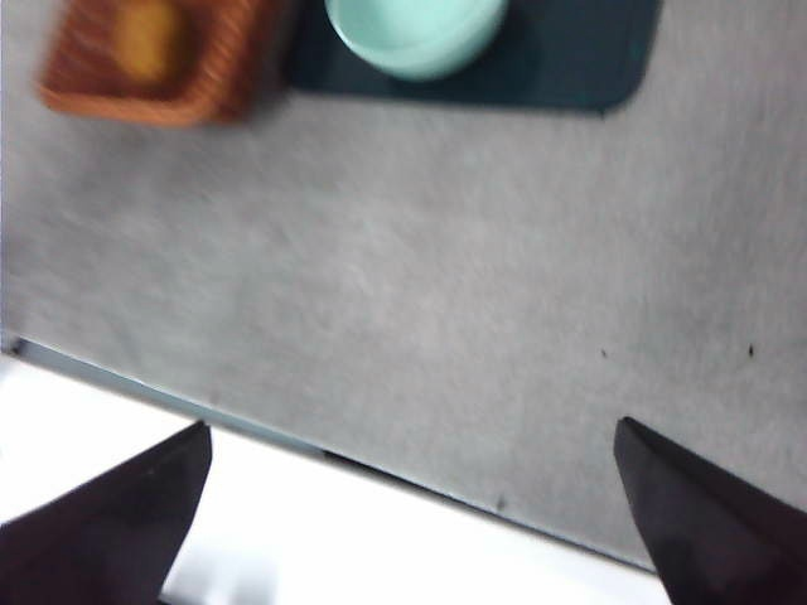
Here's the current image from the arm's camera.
- end effector tip to the bowl located at x=416, y=30 distance (cm): 36.0
